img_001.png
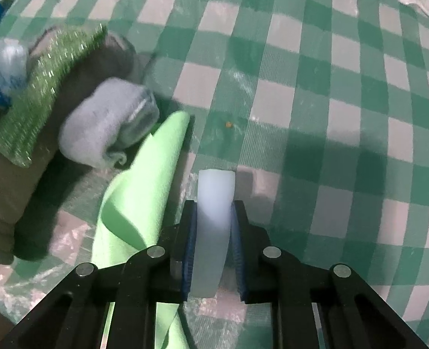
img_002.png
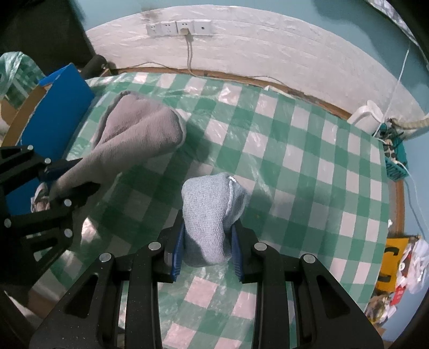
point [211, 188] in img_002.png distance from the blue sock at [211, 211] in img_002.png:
0.014 meters
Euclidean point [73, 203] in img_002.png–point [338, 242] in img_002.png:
0.314 meters
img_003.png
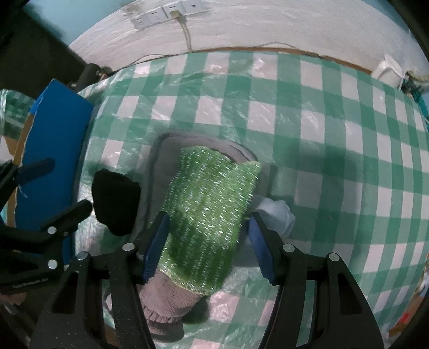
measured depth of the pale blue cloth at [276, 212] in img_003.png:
0.115 meters
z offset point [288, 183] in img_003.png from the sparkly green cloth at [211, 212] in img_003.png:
0.040 meters
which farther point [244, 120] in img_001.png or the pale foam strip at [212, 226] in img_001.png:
point [244, 120] in img_001.png
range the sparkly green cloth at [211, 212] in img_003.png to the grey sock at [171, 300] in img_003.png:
0.078 meters
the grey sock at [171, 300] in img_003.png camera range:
0.097 meters
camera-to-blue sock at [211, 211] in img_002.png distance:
0.090 meters
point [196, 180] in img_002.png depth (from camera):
0.105 meters
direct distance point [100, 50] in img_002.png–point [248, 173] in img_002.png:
1.199 meters
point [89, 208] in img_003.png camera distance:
0.114 meters
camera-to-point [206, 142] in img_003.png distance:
0.156 meters
